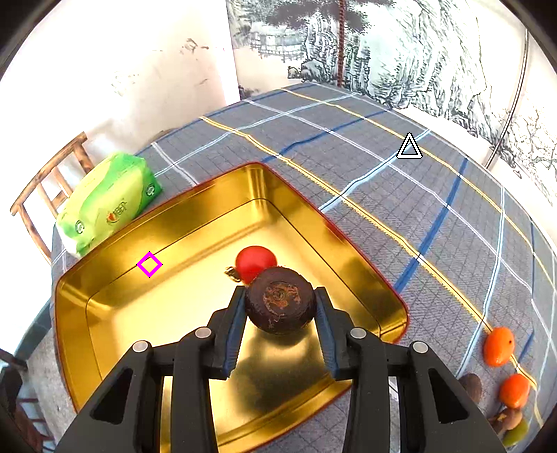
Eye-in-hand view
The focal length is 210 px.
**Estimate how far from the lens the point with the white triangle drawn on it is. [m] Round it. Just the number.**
0.29

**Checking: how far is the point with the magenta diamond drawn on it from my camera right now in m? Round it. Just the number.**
0.18

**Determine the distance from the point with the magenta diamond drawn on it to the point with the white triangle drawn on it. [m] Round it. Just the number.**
0.41

